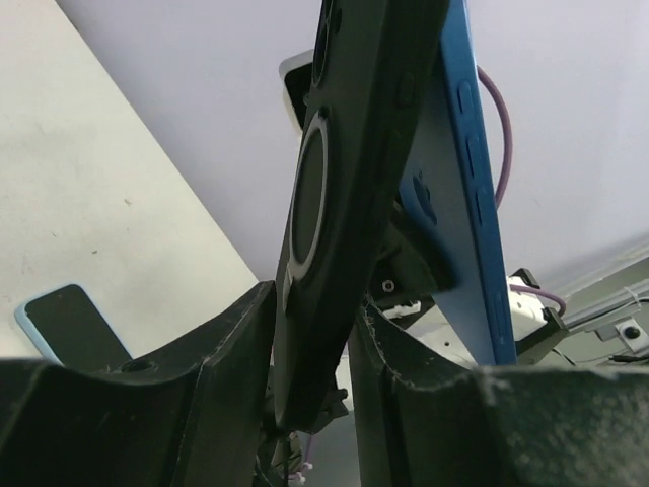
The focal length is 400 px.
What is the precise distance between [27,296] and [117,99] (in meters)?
0.438

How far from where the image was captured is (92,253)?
0.488 metres

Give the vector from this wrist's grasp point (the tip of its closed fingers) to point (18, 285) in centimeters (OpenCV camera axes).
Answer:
(-29.7, 2.0, 24.2)

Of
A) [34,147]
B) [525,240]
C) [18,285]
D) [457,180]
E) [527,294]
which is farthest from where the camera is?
[525,240]

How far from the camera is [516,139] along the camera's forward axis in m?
0.741

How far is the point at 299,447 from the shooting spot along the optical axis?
0.649 meters

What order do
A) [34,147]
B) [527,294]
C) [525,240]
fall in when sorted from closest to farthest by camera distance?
[527,294]
[34,147]
[525,240]

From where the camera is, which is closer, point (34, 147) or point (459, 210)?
point (459, 210)

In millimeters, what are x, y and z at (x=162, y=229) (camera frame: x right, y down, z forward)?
(-253, -29, 630)

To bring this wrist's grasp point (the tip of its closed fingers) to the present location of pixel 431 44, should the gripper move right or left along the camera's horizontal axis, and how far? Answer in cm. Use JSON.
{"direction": "right", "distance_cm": 2.6}

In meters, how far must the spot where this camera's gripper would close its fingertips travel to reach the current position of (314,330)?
0.039

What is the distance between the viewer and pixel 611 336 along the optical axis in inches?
29.06

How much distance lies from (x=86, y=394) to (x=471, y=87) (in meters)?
0.104

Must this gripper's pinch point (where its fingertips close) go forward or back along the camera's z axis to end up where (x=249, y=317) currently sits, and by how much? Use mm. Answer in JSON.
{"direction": "back", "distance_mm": 39}

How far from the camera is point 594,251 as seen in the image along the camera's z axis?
0.802m

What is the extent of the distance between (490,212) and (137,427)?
0.106m

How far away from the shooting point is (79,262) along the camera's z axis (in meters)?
0.466

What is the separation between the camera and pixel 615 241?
0.793 meters

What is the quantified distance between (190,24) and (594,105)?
0.743 metres

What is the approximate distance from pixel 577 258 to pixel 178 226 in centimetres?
78.0

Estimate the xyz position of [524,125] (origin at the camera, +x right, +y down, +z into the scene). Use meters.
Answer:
(0.374, -0.227, 0.731)

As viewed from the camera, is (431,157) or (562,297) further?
(562,297)

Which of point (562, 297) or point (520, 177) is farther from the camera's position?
point (562, 297)

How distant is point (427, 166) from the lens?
0.452 ft

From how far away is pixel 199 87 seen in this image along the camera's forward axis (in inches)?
29.20

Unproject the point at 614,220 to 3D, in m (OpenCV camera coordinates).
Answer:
(0.576, -0.054, 0.778)

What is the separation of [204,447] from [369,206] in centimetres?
6.1
